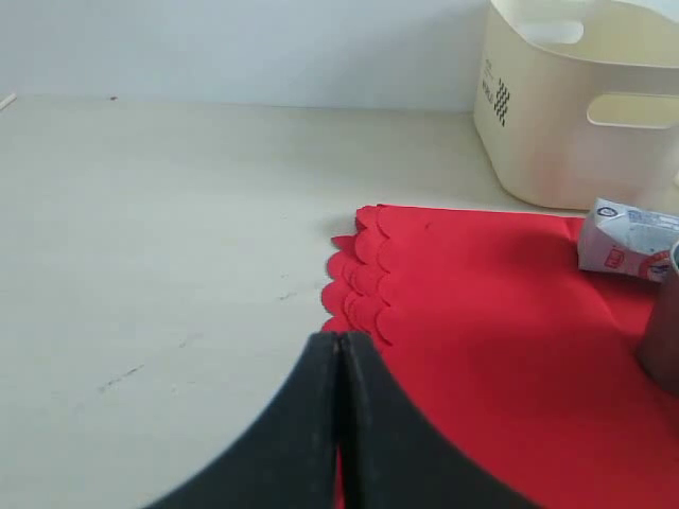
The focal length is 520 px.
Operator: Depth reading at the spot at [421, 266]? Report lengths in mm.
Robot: 402 mm
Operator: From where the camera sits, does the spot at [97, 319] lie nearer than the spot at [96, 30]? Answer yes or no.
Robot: yes
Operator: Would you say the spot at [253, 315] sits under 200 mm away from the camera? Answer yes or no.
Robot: no
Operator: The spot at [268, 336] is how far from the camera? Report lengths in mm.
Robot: 346 mm
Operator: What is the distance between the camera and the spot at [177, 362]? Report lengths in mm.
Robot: 327 mm
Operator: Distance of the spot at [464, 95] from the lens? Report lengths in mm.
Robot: 651 mm
